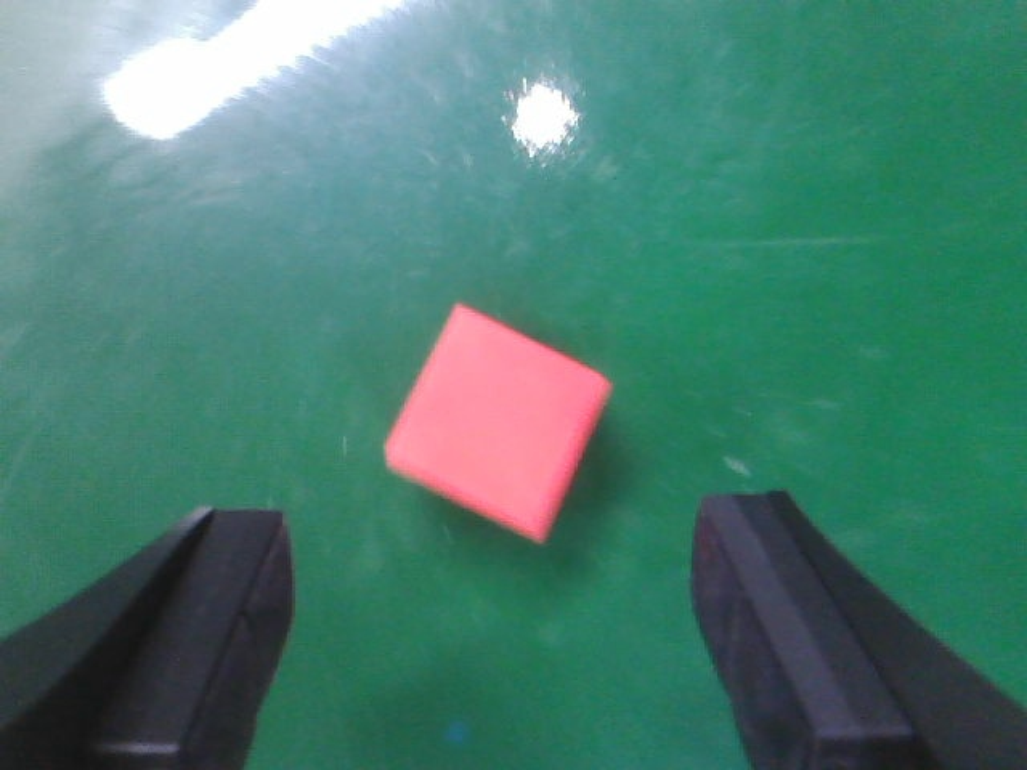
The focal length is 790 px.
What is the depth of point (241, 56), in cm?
21.6
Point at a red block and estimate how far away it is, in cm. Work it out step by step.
Pixel: (499, 421)
Endpoints: (417, 381), (580, 463)
Apparent size = √((580 − 417)² + (463 − 381)²) = 182 px
Real size ≈ 4.0 cm
Distance = focal length × real size / apparent size = 790 × 4.0 / 182 = 17.4 cm
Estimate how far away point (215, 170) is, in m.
0.21
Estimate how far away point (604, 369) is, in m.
0.20
